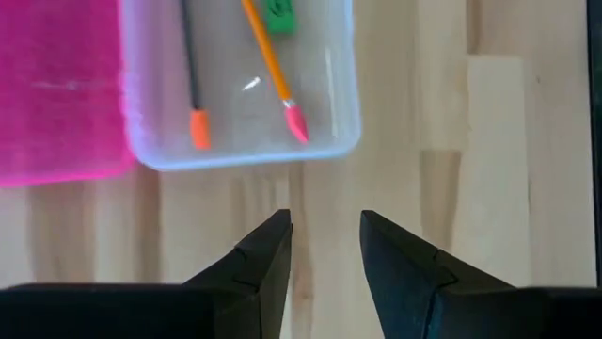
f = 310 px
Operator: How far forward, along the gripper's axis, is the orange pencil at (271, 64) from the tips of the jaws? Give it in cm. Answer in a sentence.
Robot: Along the gripper's pointing direction, the orange pencil at (271, 64) lies ahead of the fingertips by 12.0 cm.
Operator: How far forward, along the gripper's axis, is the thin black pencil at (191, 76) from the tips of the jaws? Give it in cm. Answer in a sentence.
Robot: Along the gripper's pointing direction, the thin black pencil at (191, 76) lies ahead of the fingertips by 11.8 cm.
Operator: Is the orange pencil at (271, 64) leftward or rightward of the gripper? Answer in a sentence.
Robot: To bring the tool in line with the orange pencil at (271, 64), nudge it left.
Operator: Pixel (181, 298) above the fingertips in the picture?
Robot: No.
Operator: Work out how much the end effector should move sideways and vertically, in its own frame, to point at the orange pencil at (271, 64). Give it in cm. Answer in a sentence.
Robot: The gripper should go 3.2 cm to the left and 5.4 cm up.
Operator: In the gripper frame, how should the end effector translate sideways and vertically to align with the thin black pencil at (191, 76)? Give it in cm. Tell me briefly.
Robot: You'd move 8.6 cm to the left and 4.6 cm up.
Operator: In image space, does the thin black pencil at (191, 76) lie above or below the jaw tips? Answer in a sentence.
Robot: In the picture, the thin black pencil at (191, 76) is above the jaw tips.
